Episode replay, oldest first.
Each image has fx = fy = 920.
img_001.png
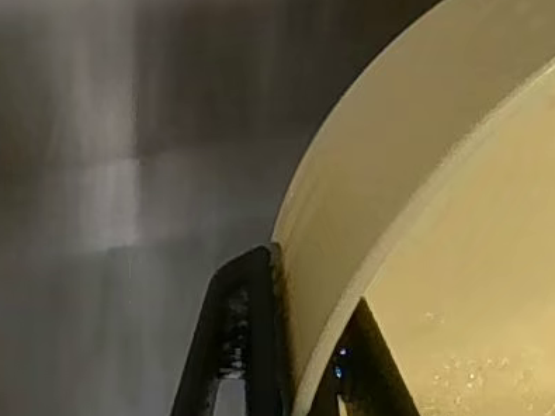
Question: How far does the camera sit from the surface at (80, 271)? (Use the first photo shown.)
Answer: 54 cm

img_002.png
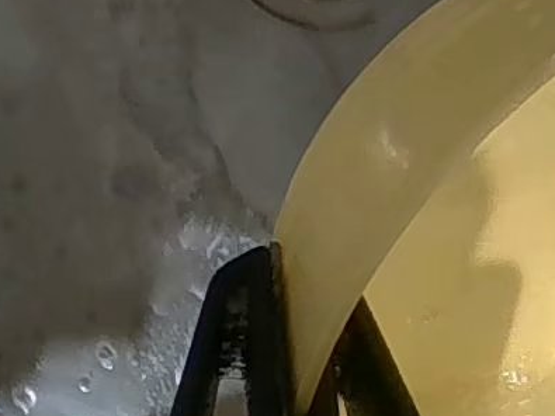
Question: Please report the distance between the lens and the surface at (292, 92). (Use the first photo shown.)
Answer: 49 cm

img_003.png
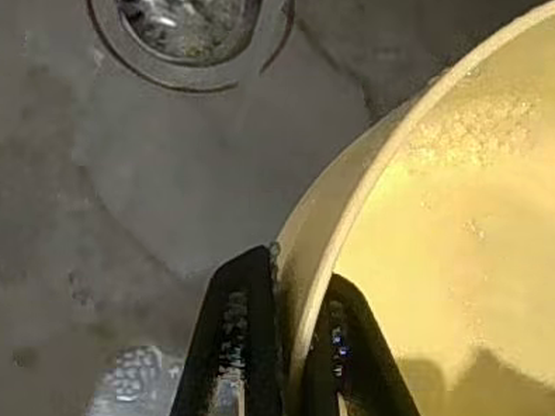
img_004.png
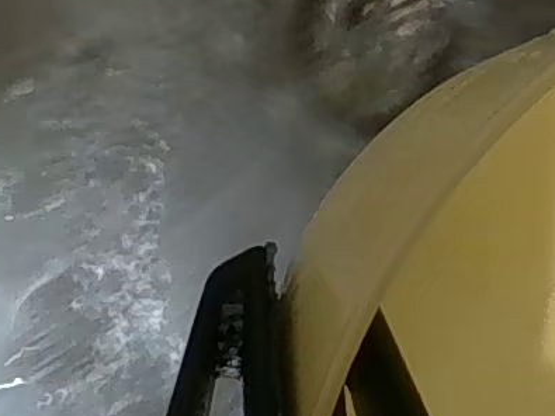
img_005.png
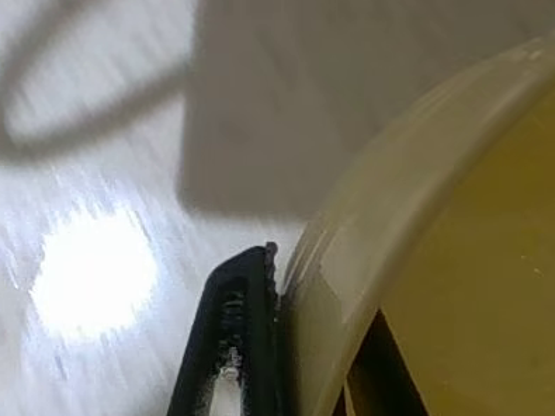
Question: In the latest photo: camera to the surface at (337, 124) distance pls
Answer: 20 cm

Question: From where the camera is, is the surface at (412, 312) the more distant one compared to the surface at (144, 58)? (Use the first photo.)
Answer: no

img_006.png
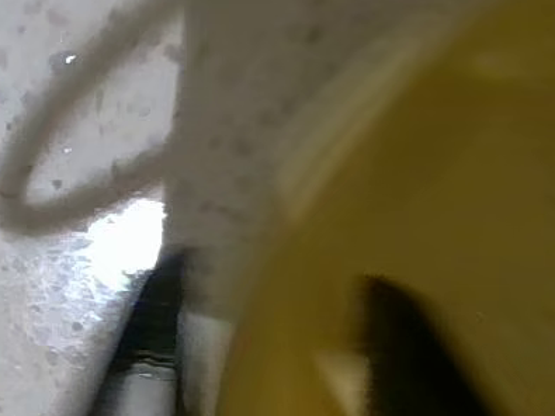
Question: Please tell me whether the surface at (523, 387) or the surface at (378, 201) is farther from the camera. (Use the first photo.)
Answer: the surface at (523, 387)

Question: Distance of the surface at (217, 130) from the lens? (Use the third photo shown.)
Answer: 51 cm

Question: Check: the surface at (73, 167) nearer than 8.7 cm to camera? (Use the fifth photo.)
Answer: no

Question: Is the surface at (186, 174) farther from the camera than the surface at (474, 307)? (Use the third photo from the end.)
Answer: yes

